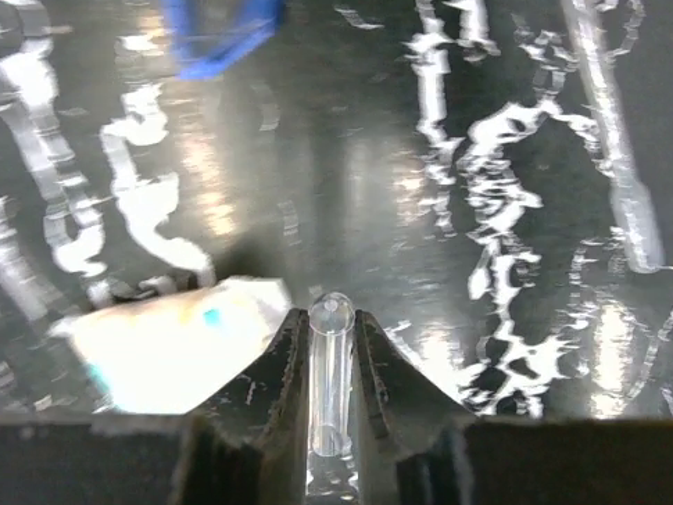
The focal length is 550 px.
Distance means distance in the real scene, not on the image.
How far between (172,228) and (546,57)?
0.512 ft

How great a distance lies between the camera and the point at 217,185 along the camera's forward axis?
0.215 meters

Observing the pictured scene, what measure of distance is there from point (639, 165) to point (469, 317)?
0.091 meters

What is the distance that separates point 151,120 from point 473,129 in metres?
0.119

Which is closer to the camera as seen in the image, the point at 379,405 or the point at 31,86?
the point at 379,405

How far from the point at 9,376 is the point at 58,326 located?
53 mm

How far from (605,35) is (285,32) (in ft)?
0.346

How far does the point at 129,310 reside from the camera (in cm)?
23.7

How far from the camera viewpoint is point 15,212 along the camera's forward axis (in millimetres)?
229

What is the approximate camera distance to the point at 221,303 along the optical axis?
0.213 m

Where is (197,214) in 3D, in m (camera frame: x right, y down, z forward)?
(-0.057, -0.016, 0.223)

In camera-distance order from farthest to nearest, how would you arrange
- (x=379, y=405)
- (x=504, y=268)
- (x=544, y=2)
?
(x=504, y=268), (x=544, y=2), (x=379, y=405)

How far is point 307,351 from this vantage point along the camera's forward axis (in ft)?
0.383

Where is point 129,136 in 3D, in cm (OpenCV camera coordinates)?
(-7.9, -4.4, 20.7)

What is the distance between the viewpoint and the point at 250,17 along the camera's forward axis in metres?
0.177

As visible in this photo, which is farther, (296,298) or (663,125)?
(296,298)

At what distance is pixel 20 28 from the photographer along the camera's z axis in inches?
7.41

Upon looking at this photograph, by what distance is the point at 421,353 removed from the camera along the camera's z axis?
0.831 feet

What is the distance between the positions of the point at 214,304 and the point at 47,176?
85mm

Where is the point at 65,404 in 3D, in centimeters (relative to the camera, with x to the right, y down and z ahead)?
(-14.6, 8.2, 29.2)

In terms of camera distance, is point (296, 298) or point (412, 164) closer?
point (412, 164)

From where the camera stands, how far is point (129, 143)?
0.683ft

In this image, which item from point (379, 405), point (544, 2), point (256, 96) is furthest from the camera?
point (256, 96)
